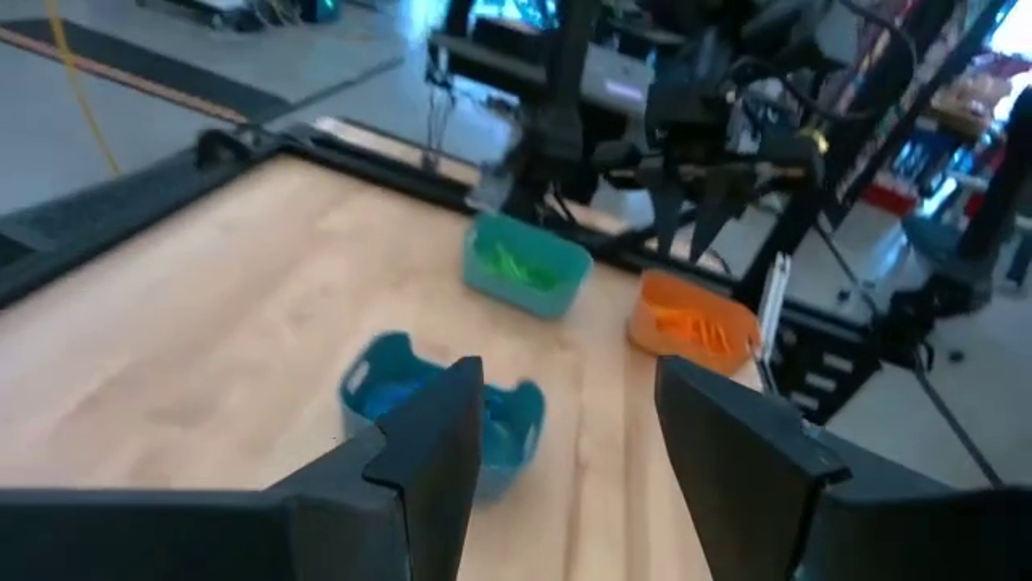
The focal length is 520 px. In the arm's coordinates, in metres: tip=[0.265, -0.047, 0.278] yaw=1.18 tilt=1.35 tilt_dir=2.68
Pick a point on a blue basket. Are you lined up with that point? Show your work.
Blue basket: pixel (379, 380)
Going straight down, the gripper lands: below the picture
Offset right in the picture ≈ -0.056 m
Offset up in the picture ≈ 0.253 m
Picture right, in the arm's axes = (cos(yaw), sin(yaw)) = (cos(1.18), sin(1.18)) = (0.381, 0.925)
Picture up, in the arm's axes = (-sin(yaw), cos(yaw)) = (-0.925, 0.381)
Move = offset right × picture right + offset up × picture up = -0.056 × (0.381, 0.925) + 0.253 × (-0.925, 0.381) = (-0.255, 0.045) m
Goal = tip + move = (0.265, -0.047) + (-0.255, 0.045) = (0.010, -0.002) m
Distance to move = √((-0.255)² + 0.045²) = 0.259 m
Lined up (within 0.02 m)? 0.259 ≥ 0.02, so no
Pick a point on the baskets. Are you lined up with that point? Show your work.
Baskets: pixel (513, 428)
Going straight down, the gripper lands: below the picture
Offset right in the picture ≈ 0.067 m
Offset up in the picture ≈ 0.242 m
Picture right, in the arm's axes = (cos(yaw), sin(yaw)) = (cos(1.18), sin(1.18)) = (0.381, 0.925)
Picture up, in the arm's axes = (-sin(yaw), cos(yaw)) = (-0.925, 0.381)
Move = offset right × picture right + offset up × picture up = 0.067 × (0.381, 0.925) + 0.242 × (-0.925, 0.381) = (-0.198, 0.154) m
Goal = tip + move = (0.265, -0.047) + (-0.198, 0.154) = (0.067, 0.107) m
Distance to move = √((-0.198)² + 0.154²) = 0.251 m
Lined up (within 0.02 m)? 0.251 ≥ 0.02, so no
